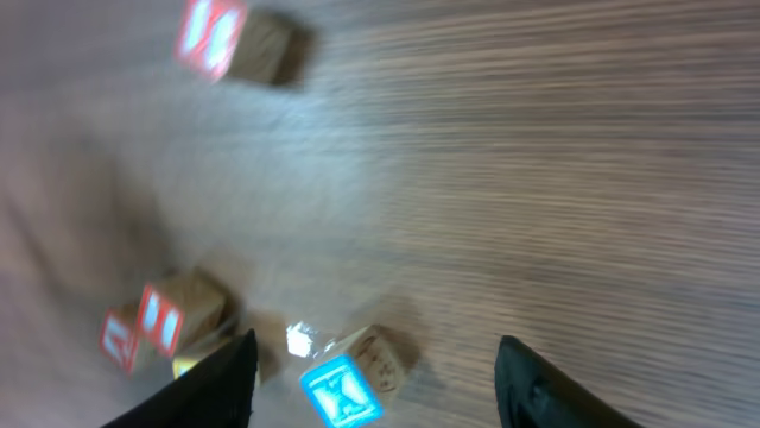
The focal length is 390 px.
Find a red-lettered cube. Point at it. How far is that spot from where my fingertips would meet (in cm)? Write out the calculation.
Where the fingertips would meet: at (375, 354), depth ≈ 9.5 cm
Red-lettered cube: at (183, 301), depth ≈ 20.2 cm
Forward = object depth - fingertip depth = 20.2 - 9.5 = 10.7 cm
Right of the fingertips ≈ -10.1 cm
Down from the fingertips ≈ 1.2 cm
Total distance = sqrt(forward^2 + right^2 + down^2) = sqrt(10.7^2 + (-10.1)^2 + 1.2^2) = 14.8 cm
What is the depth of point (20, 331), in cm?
32.1
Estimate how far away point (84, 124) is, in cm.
24.3
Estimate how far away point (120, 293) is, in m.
0.258
